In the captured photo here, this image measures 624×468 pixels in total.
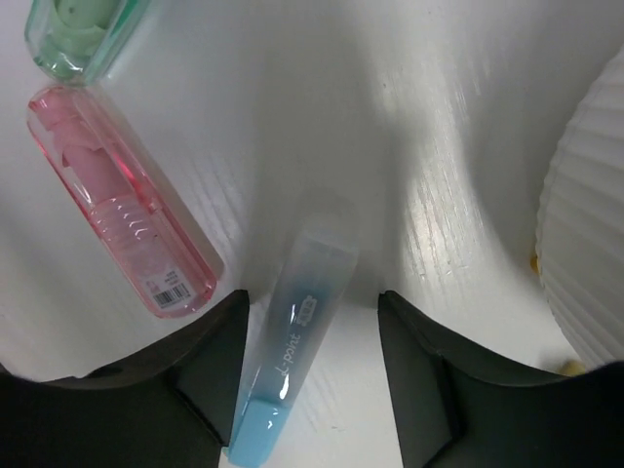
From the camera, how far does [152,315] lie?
153mm

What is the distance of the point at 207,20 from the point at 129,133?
4.3 cm

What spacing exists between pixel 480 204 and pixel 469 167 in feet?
0.047

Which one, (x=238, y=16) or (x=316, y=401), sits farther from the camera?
(x=316, y=401)

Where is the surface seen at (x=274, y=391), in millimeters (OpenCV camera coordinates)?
(-18, 61, 153)

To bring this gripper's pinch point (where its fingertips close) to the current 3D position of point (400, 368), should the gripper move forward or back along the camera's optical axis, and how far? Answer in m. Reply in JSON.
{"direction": "back", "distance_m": 0.052}

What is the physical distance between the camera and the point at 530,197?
0.428ft

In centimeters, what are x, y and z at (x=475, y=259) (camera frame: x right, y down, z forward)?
(5.7, 0.8, 14.1)

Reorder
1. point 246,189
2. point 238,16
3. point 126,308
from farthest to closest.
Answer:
point 126,308 > point 246,189 > point 238,16

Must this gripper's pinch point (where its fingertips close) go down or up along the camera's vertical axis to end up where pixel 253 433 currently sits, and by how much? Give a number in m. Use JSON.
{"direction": "down", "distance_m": 0.059}

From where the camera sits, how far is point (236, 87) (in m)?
0.117

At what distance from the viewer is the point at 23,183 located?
131 mm

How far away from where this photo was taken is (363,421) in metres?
0.175

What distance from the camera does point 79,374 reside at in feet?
0.544

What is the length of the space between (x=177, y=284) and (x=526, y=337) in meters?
0.138

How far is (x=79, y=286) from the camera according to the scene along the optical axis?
5.80 inches

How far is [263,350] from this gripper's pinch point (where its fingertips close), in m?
0.030

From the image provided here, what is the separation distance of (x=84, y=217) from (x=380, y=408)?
144 millimetres

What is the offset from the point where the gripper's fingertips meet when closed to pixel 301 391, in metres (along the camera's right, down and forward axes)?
(-0.005, 0.046, 0.020)

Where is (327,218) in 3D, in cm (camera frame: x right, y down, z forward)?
(0.3, -0.7, 13.5)

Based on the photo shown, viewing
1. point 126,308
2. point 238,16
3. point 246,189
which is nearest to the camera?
point 238,16

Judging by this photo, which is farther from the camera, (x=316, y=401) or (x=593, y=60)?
(x=316, y=401)

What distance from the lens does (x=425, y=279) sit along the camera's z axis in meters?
0.144

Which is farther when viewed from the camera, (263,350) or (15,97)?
(263,350)

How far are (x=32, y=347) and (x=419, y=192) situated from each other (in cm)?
17.0

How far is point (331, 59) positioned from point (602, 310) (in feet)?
0.319

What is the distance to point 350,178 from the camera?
0.129m
